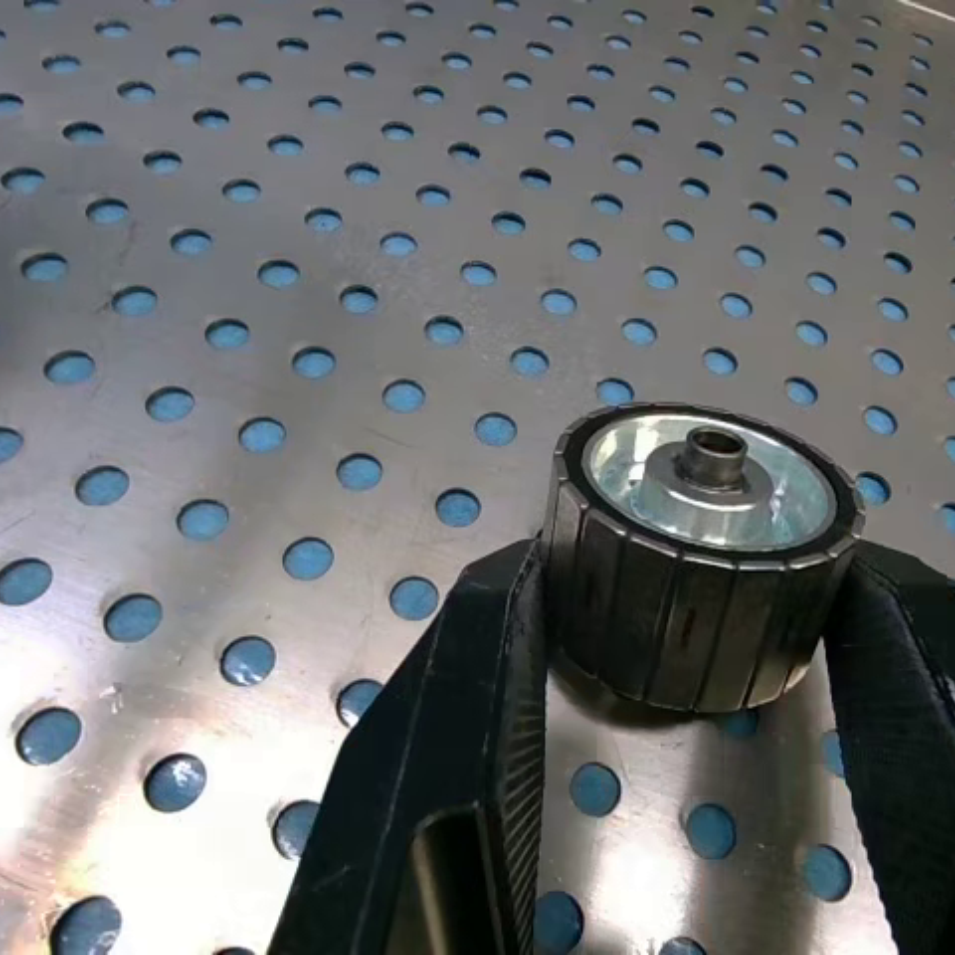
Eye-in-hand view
> How wide does the metal roller measure in centimetres?
From the image, the width of the metal roller is estimated at 3.6 cm.
